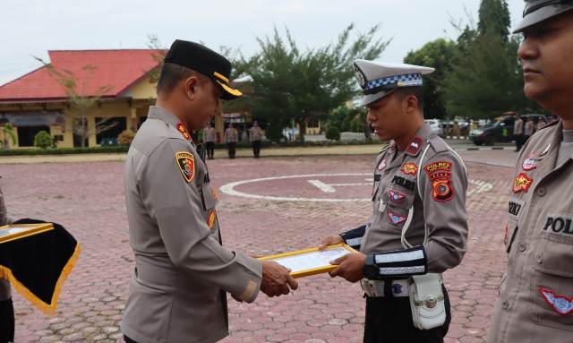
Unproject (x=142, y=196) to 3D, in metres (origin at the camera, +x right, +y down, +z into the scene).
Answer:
(-0.60, 0.10, 1.97)

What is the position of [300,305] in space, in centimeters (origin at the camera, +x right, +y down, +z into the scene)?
(14, 133, 465)

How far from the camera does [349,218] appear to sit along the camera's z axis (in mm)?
8609

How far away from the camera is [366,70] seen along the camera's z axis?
2490 millimetres

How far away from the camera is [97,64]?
104 ft

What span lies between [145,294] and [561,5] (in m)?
1.85

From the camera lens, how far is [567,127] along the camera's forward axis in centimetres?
154

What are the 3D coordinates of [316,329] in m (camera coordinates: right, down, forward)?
(0.26, 1.37, 4.09)

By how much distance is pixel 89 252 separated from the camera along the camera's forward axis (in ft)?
22.3

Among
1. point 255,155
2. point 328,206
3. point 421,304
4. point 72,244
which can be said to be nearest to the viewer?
point 421,304

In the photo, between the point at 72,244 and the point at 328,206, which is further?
the point at 328,206

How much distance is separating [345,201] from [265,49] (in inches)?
698

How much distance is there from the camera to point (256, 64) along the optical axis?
84.8 ft

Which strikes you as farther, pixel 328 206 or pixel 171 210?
pixel 328 206

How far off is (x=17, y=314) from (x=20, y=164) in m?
22.1

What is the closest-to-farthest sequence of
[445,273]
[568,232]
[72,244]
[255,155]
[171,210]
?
[568,232]
[171,210]
[72,244]
[445,273]
[255,155]

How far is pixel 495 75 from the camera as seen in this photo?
2966 cm

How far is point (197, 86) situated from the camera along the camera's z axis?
2.17 metres

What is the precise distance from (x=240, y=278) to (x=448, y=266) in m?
0.94

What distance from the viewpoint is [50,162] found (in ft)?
79.7

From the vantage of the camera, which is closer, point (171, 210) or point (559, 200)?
point (559, 200)

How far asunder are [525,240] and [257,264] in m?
1.10

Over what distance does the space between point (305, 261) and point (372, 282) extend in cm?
35
